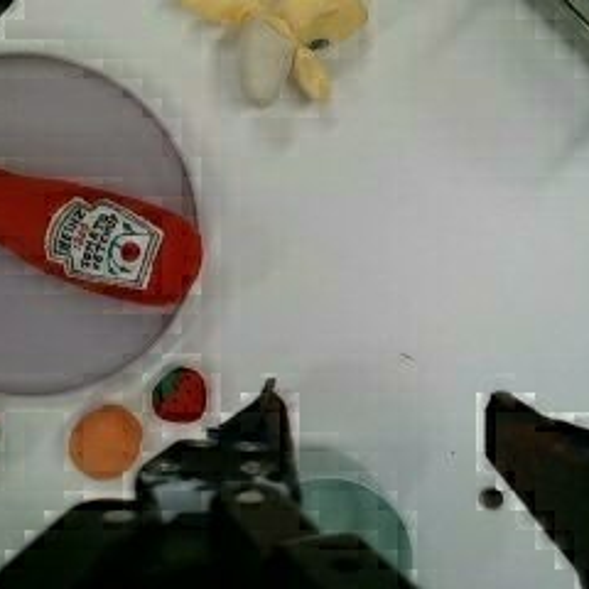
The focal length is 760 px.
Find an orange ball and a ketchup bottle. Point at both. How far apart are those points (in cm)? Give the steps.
Orange ball: pixel (106, 440), depth: about 56.4 cm
Ketchup bottle: pixel (99, 239), depth: about 50.6 cm
Difference in the image plane: about 14.5 cm
Depth difference = 56.4 - 50.6 = 5.8 cm
Straight-line distance = sqrt(difference in the image plane^2 + depth difference^2) = sqrt(14.5^2 + 5.8^2) = 15.6 cm
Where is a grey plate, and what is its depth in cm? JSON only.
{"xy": [23, 114], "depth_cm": 56.5}
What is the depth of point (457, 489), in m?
0.570
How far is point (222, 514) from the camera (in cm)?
10.6
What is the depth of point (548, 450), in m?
0.147
